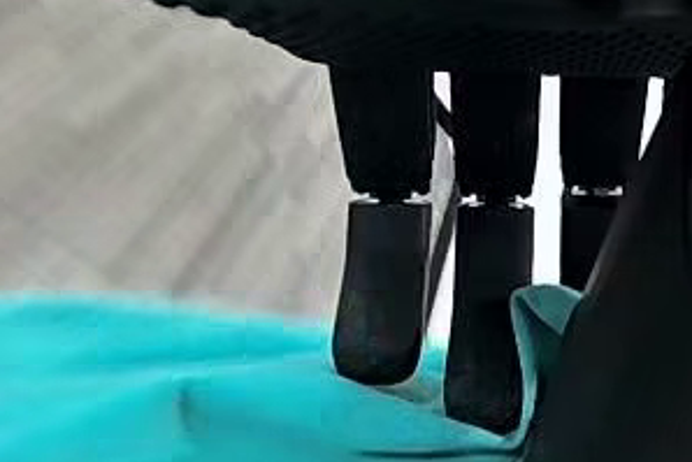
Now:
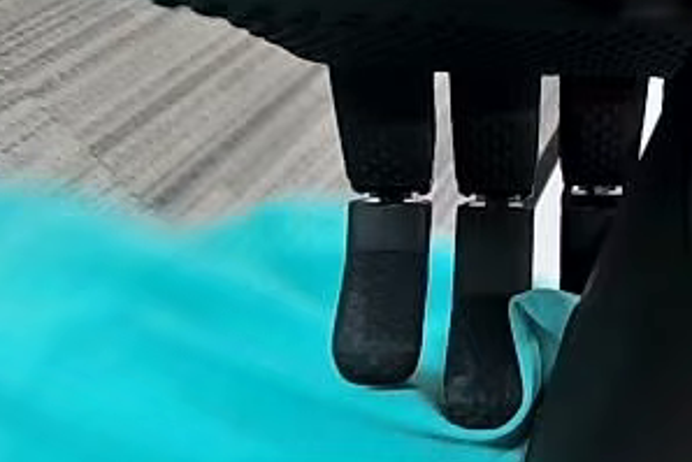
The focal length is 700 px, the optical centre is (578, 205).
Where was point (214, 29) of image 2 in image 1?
[191, 158]
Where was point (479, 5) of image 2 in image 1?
on the gripper
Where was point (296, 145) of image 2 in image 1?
[268, 244]
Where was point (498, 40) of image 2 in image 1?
on the gripper
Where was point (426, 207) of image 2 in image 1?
on the gripper
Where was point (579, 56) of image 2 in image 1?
on the gripper
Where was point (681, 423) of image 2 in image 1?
on the gripper
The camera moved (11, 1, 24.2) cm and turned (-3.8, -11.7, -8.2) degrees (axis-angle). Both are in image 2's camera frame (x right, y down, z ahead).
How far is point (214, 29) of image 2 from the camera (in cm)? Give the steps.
In image 1: (191, 158)
Lens distortion: small
Corrected for the turn = (191, 158) rotated by (3.8, 11.7, 8.2) degrees = (371, 76)
Disparity in x = 371 - 214 = 157 px
Pixels from centre = 371 - 578 = -207 px
Depth = (focal length · move right - pixels from centre · move ahead) / disparity = (700 · 11 - (-207) · 24.2) / 157 = (7700 - (-5009.4)) / 157 = 12709.4 / 157 = 81.0 cm
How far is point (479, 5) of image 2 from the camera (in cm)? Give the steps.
In image 1: it moves with the camera, so can't triangulate
Depth by eye ≈ 7.5 cm
